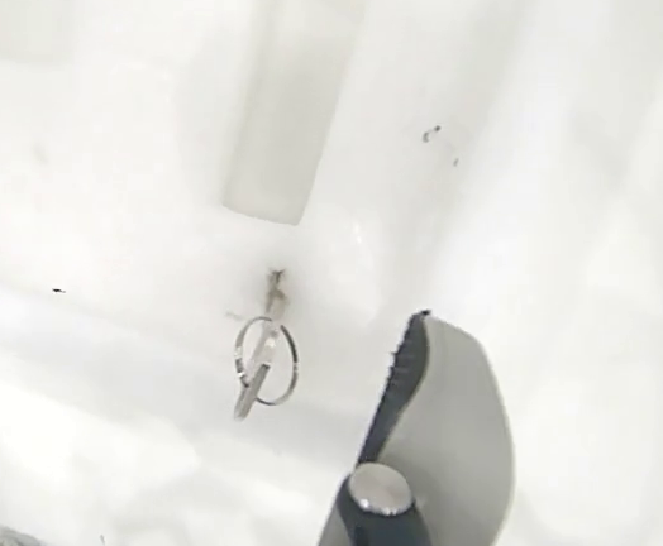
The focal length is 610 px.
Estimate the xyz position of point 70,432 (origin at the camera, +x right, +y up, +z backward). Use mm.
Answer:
(-95, -57, -201)

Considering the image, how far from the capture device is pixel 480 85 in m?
0.149

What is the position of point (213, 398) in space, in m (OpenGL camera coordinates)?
(-0.040, -0.042, -0.197)

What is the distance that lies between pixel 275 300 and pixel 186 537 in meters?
0.107

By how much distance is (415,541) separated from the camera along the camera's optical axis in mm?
77

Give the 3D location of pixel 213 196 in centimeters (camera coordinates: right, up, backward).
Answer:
(-3.1, 2.0, -15.8)

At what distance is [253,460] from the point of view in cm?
19.9

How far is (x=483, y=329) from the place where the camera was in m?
0.191

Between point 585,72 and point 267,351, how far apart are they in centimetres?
11.2

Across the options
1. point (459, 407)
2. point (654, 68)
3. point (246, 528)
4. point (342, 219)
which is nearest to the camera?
point (459, 407)

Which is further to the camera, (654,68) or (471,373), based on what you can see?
(654,68)

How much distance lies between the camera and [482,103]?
5.85 inches

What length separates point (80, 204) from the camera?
160mm

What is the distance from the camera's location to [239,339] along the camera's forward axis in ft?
0.518

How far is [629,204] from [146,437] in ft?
0.534

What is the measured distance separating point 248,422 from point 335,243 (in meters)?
0.076

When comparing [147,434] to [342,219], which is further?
[147,434]

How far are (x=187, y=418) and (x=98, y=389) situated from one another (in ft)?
0.113

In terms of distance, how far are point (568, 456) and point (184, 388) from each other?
12.1cm

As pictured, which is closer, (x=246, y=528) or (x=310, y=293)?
(x=310, y=293)

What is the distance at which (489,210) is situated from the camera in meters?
0.155

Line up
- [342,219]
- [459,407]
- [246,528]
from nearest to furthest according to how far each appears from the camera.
[459,407] < [342,219] < [246,528]

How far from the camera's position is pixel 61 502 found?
20.5 cm
